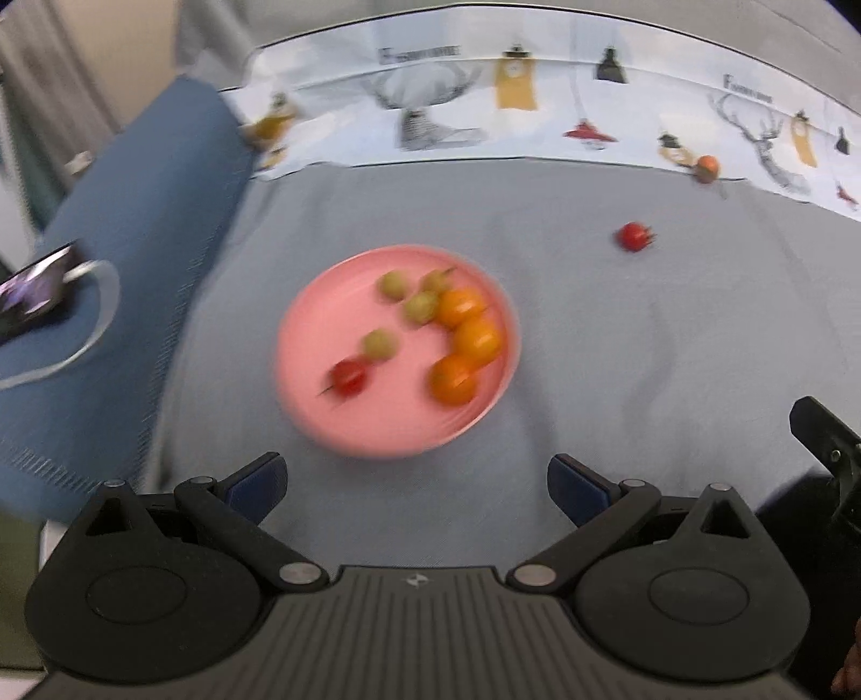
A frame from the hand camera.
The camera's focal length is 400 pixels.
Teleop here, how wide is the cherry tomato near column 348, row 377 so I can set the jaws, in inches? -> I'd say 1.2 in.
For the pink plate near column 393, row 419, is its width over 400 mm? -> No
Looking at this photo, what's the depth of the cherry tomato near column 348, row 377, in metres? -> Maybe 0.303 m.
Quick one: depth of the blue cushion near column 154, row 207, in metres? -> Close to 0.314 m.
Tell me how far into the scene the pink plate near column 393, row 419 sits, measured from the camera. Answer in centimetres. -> 30.5 cm, roughly.
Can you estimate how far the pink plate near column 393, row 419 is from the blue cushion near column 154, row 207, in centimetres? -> Straight line: 31.4 cm.
